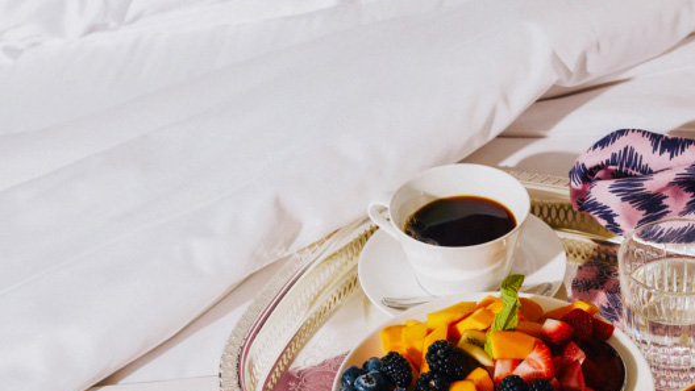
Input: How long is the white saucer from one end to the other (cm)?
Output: ~15.5 cm
